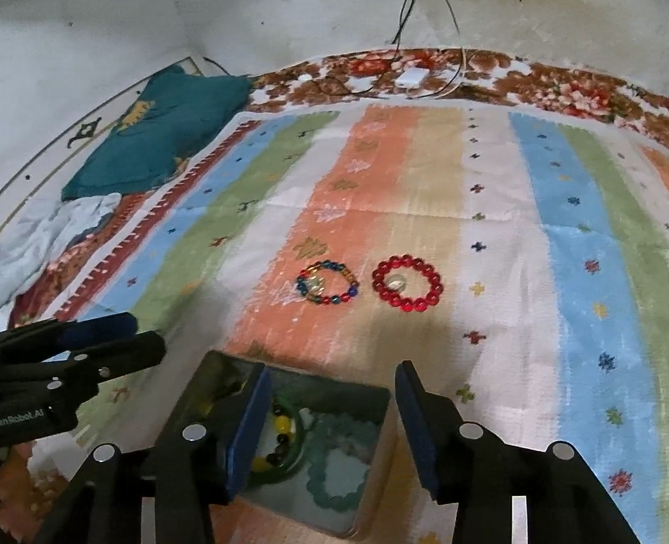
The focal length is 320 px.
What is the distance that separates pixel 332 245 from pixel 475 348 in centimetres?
20.1

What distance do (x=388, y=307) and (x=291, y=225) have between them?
18.8 centimetres

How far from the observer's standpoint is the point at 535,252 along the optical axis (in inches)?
11.82

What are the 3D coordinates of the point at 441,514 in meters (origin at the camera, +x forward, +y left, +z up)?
(0.154, -0.070, -0.154)

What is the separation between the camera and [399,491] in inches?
6.89

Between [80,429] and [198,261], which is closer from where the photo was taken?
[80,429]

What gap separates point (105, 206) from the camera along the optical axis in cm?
62.4

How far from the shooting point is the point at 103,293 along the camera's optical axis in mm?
411

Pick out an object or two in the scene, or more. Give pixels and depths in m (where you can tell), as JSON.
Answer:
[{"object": "pale green bracelet", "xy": [339, 480]}, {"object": "striped cloth", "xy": [600, 267], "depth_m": 0.267}, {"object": "yellow-and-dark bead bracelet", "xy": [273, 449]}, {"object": "multicoloured bead bracelet", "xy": [327, 283]}, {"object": "teal cushion", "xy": [157, 131], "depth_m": 0.692}, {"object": "small open box", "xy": [377, 485]}]

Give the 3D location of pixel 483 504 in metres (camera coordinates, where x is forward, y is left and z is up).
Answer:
(0.047, -0.030, -0.046)

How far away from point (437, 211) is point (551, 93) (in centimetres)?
62.8

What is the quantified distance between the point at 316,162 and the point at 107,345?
47.1 cm

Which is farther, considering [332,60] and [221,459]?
[332,60]

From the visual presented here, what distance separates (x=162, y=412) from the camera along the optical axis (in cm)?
25.4

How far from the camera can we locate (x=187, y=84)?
0.861 metres

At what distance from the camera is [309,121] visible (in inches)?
27.00

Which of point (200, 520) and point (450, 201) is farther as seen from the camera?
point (450, 201)

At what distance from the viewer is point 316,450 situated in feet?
0.692
